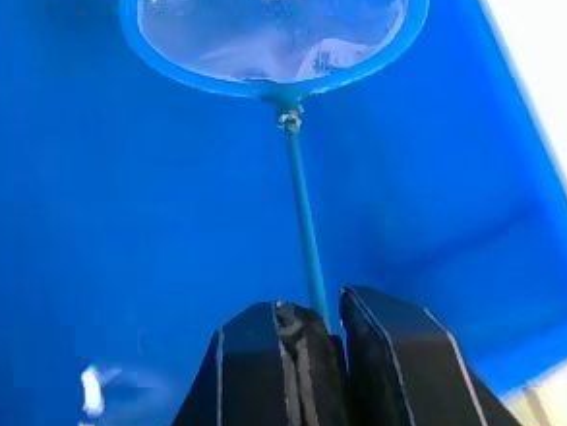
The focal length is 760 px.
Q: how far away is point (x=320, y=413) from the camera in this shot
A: That's 6.7 cm.
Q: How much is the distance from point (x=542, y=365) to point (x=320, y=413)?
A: My estimate is 13.9 cm.
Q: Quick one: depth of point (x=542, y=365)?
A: About 19.0 cm from the camera.
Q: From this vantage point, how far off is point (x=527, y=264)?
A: 20.9 cm, roughly.
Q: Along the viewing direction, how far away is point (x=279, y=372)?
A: Maybe 6.9 cm.
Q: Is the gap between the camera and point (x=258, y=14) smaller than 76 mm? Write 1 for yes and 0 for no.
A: 0
